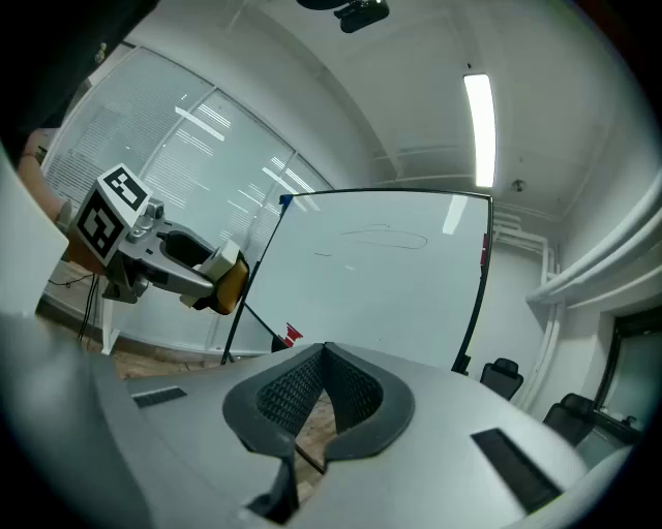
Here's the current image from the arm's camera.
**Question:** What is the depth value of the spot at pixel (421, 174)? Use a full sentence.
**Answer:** In camera coordinates, the spot at pixel (421, 174) has a depth of 264 centimeters.

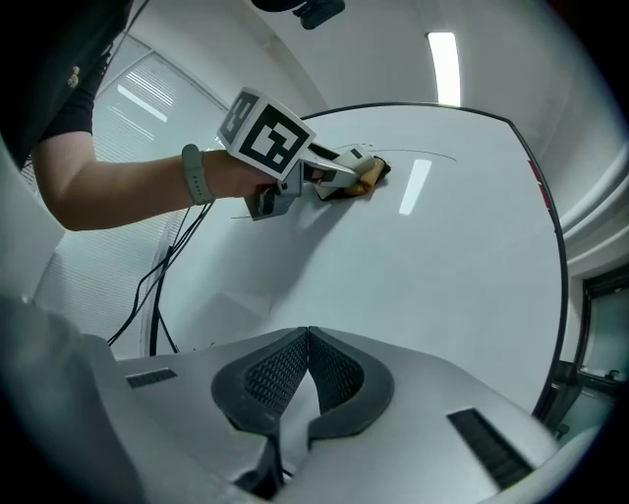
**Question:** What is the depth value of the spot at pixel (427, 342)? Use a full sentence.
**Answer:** In camera coordinates, the spot at pixel (427, 342) has a depth of 14 centimeters.

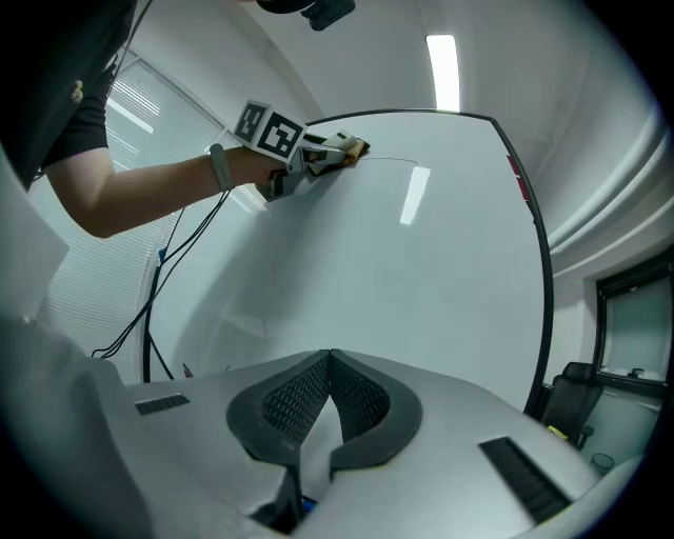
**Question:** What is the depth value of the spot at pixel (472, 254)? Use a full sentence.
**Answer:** In camera coordinates, the spot at pixel (472, 254) has a depth of 18 centimeters.

